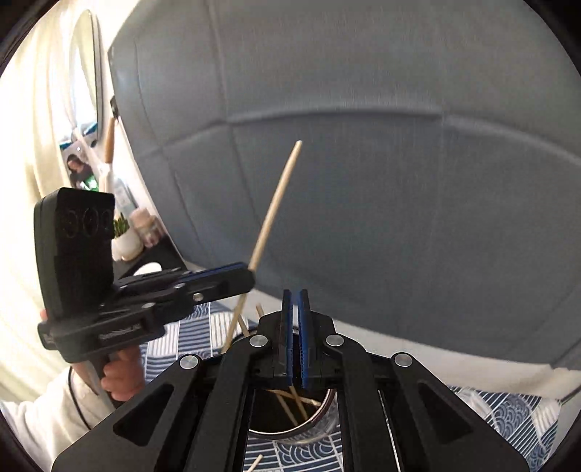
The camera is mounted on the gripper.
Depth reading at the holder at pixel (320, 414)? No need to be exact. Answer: 12 cm
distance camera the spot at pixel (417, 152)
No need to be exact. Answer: 14 cm
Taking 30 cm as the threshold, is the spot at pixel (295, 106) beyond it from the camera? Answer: no
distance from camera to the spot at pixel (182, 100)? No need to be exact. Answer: 23 cm
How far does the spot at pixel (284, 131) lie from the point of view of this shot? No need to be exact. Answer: 19 cm
